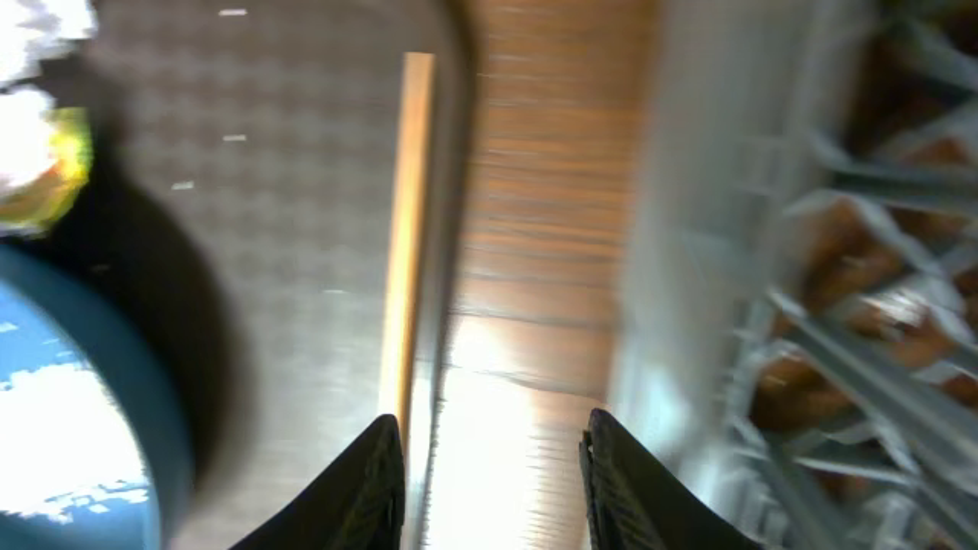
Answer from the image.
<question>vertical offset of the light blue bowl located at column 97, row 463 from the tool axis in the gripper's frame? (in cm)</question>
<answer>11.9cm down</answer>
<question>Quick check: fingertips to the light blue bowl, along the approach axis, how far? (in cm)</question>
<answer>11.2cm</answer>
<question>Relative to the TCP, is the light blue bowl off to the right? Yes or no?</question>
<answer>no</answer>
